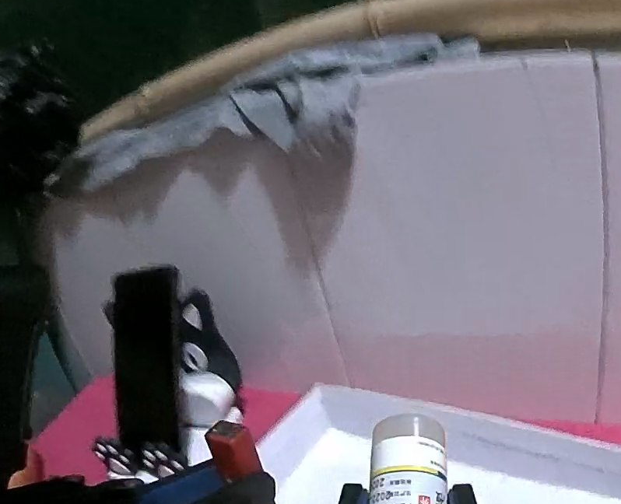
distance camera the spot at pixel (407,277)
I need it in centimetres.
31.3 centimetres.

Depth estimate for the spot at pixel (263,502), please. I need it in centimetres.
16.6 centimetres.

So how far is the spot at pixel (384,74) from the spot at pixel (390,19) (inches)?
1.7 inches.

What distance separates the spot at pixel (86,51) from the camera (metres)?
0.618 metres.

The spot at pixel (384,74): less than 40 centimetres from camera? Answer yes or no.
Yes.

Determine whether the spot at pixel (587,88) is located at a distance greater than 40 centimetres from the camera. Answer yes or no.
No.

